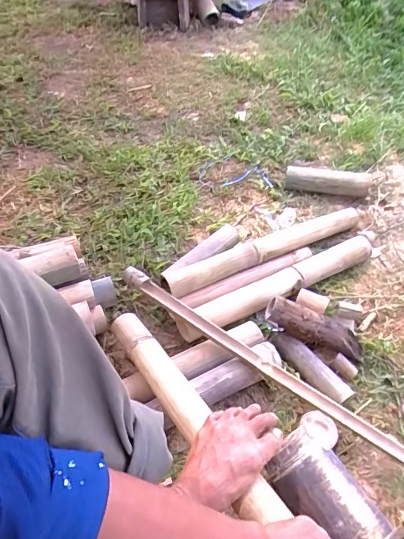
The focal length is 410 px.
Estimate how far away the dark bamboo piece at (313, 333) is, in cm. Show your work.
Endpoints: (271, 300), (361, 359)
True size: about 22.1 cm
Size in the image = sqrt((361 - 271)^2 + (359 - 300)^2) = 108 px
Distance = focal length * true size / size in the image = 410 * 22.1 / 108 = 83.9 cm
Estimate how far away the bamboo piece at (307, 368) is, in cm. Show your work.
Endpoints: (274, 334), (346, 401)
True size: about 19.5 cm
Size in the image = sqrt((346 - 274)^2 + (401 - 334)^2) = 98 px
Distance = focal length * true size / size in the image = 410 * 19.5 / 98 = 81.6 cm
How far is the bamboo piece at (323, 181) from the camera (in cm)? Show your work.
Endpoints: (285, 176), (371, 185)
True size: about 25.1 cm
Size in the image = sqrt((371 - 285)^2 + (185 - 176)^2) = 86 px
Distance = focal length * true size / size in the image = 410 * 25.1 / 86 = 119.7 cm
